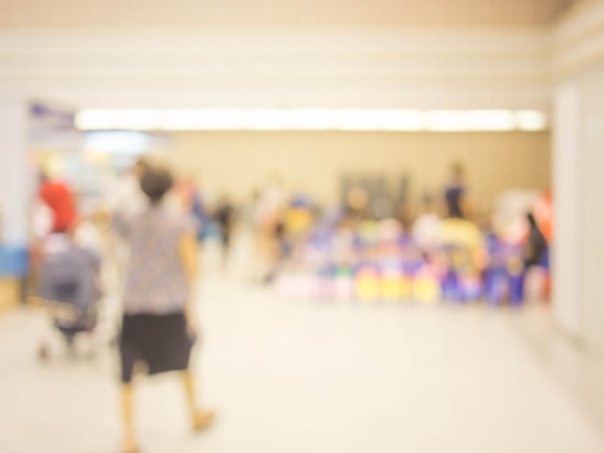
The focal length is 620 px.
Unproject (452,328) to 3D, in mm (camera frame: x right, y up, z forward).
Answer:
(1582, -1074, 6584)

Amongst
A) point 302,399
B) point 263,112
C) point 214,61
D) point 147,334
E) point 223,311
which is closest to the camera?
point 147,334

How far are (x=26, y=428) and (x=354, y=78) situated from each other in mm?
3716

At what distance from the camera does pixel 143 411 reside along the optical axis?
4116 millimetres

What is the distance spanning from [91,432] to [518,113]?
1240cm

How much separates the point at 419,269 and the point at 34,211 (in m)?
4.84

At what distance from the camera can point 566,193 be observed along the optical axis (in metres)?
6.22

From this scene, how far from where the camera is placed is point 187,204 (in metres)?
9.72

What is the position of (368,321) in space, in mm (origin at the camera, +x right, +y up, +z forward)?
(741, -1049, 6923)

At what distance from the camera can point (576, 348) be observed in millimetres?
5881

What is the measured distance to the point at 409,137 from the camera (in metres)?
15.2

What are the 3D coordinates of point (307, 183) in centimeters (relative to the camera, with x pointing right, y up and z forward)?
(15, 109, 1556)

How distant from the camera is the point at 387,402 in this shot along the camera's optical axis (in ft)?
14.0

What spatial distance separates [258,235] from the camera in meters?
10.4

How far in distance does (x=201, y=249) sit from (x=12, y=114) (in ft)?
19.2

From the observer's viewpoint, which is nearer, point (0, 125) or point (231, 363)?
point (231, 363)

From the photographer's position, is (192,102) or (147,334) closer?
(147,334)

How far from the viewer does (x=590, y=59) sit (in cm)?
532

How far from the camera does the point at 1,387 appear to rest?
4.52 m

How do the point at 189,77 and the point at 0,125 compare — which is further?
the point at 0,125

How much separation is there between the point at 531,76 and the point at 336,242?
11.5 feet

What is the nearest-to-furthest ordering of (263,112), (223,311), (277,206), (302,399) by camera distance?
(302,399) → (223,311) → (277,206) → (263,112)

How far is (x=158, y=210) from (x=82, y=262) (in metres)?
2.01
